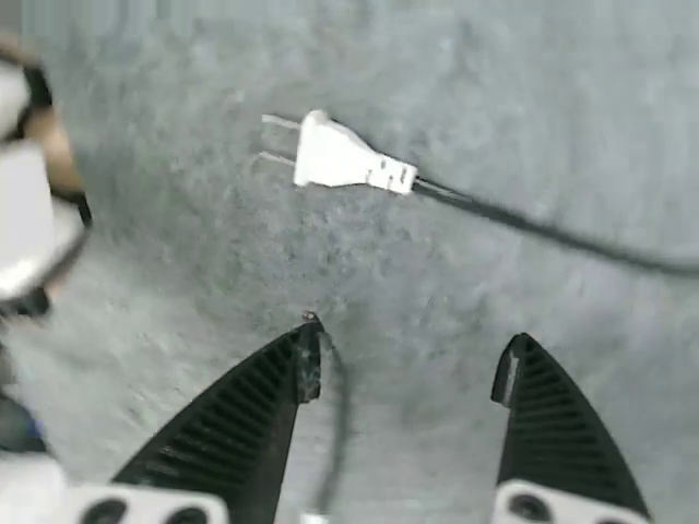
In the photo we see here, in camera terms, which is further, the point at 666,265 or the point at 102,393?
the point at 102,393

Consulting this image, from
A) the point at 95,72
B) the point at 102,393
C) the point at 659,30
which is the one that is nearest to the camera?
the point at 659,30

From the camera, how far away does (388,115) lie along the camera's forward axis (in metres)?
0.159

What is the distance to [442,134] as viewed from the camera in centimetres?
15.7

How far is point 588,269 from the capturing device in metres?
0.163

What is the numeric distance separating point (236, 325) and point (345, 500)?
0.337ft

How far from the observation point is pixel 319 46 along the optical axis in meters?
0.155

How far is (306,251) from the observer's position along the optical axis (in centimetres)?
18.7

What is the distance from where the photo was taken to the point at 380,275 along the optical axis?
0.601 feet

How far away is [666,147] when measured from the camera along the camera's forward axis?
142 millimetres

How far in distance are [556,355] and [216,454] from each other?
0.436 feet

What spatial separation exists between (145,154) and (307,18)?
0.266ft

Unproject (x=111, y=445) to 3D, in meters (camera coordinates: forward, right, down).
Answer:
(0.263, -0.132, 0.098)

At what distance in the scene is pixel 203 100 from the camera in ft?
0.566

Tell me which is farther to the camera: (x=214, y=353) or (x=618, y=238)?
(x=214, y=353)

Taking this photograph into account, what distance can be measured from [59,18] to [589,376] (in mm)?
228

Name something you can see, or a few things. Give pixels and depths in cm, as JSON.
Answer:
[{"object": "loose two-prong plug", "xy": [339, 165], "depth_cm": 16.6}]

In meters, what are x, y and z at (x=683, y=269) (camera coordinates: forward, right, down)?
(0.155, 0.102, 0.002)
